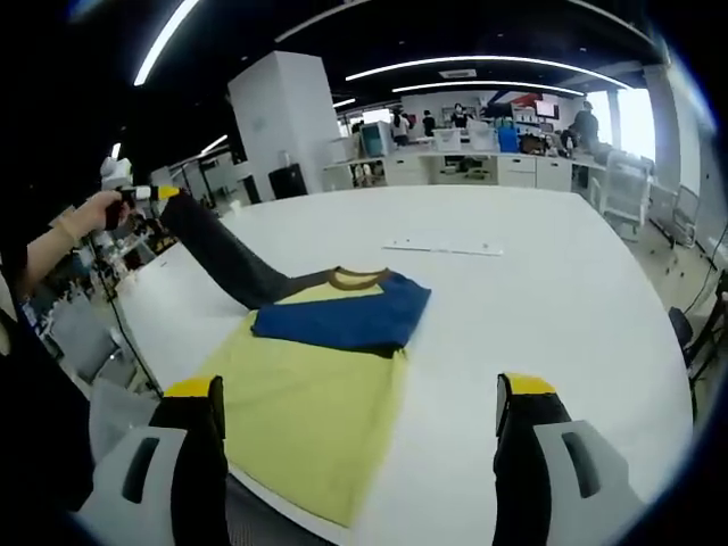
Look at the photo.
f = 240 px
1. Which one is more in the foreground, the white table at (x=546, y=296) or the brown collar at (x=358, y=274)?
the white table
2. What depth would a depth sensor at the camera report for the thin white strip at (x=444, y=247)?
approx. 55.1 centimeters
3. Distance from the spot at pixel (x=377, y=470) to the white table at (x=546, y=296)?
approx. 38.4 centimeters
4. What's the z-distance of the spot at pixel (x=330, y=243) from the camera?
approx. 70.2 centimeters
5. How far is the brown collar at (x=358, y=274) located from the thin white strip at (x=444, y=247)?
approx. 21.6 centimeters
